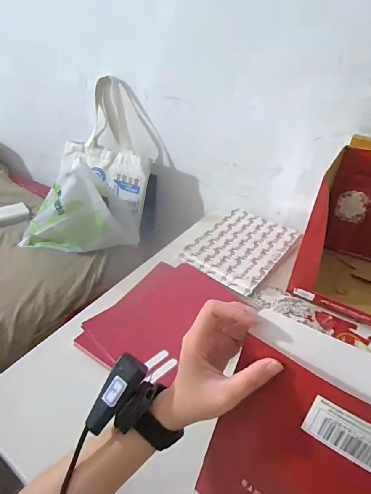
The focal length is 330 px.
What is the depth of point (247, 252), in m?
0.76
